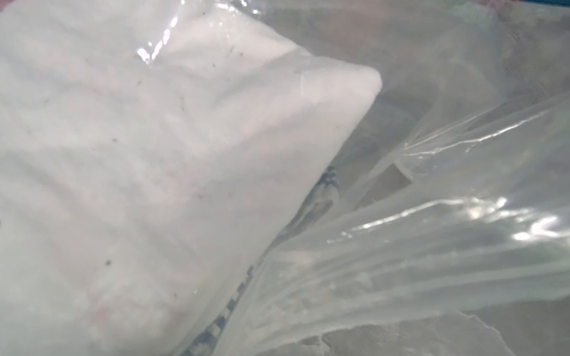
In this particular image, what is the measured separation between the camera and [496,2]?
37.4cm

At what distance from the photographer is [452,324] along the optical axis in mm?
195

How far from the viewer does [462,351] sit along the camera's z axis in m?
0.189

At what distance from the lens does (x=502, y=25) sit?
358 mm

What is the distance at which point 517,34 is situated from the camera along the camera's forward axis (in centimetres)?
35.5

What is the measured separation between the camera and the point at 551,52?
13.75 inches

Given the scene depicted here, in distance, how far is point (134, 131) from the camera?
114mm

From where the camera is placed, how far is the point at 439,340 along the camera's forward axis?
0.189 metres

